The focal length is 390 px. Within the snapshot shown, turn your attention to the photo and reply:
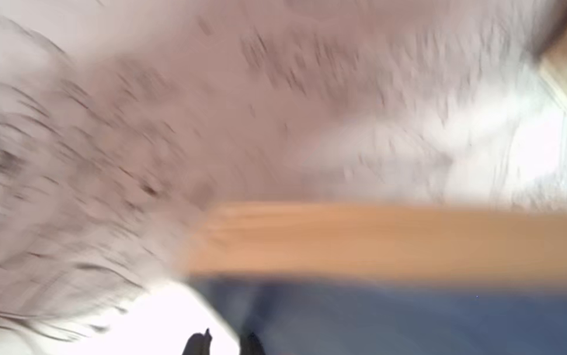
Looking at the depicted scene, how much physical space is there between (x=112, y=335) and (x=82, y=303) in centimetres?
1.7

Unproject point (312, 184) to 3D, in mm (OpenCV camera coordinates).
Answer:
(11, 2, 177)

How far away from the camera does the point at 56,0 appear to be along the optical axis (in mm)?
134

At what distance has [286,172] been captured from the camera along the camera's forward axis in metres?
0.172

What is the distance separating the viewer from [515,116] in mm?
218

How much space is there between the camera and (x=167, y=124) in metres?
0.152

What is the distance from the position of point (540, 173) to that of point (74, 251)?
8.93 inches

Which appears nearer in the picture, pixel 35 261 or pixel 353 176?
pixel 35 261

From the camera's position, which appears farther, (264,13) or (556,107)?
(556,107)

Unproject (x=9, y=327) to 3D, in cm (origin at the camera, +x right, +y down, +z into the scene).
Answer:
(-9.9, 5.0, 13.4)

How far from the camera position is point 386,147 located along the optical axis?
0.190 metres

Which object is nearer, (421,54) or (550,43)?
(421,54)

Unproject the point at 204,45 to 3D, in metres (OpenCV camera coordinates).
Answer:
(-0.034, -0.051, 0.156)

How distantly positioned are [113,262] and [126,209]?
0.019 meters

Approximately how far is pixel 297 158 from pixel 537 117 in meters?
0.137

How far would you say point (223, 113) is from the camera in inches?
6.33

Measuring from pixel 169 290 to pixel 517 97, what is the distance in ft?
0.637

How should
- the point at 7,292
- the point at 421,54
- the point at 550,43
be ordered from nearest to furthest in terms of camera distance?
1. the point at 7,292
2. the point at 421,54
3. the point at 550,43

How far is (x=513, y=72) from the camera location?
218 mm

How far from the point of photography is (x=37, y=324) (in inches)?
5.42

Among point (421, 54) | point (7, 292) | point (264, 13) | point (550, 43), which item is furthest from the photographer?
point (550, 43)

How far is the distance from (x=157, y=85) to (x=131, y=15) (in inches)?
1.11

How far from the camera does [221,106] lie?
16.0 cm
